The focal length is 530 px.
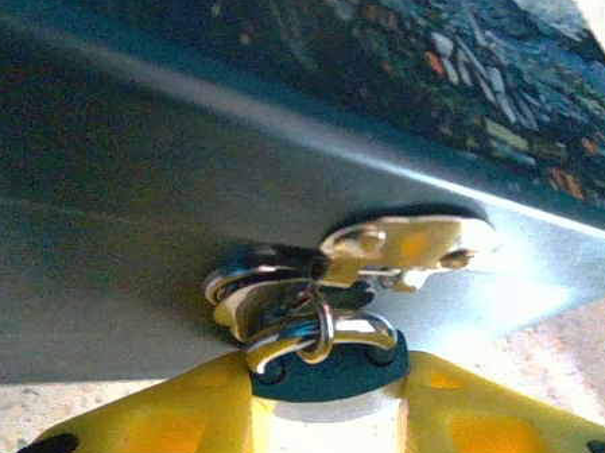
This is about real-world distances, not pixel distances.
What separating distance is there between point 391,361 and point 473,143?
0.040 m

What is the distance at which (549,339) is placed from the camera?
0.915ft

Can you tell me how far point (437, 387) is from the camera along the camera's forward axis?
0.260 ft

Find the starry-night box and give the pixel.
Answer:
(431,42)

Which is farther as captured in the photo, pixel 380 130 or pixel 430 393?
pixel 430 393

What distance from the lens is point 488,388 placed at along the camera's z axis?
0.252 feet

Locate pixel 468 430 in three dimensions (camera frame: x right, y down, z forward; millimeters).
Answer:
(22, 27, 71)

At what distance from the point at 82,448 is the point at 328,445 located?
131mm

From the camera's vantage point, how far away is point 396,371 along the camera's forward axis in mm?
83

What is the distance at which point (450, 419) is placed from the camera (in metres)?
0.070

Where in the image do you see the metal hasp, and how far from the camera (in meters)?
[411,244], 0.061 meters

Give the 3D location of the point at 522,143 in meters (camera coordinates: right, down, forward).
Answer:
(0.029, -0.011, 0.067)

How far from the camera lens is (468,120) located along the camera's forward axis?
61 millimetres

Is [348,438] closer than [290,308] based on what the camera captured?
No

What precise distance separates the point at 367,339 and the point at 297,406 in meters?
0.014

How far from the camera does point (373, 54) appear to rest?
0.055m

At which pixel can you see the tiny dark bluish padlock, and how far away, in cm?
[326,374], 8.1 cm

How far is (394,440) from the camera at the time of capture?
0.657 feet

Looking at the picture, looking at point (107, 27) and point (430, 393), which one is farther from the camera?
point (430, 393)
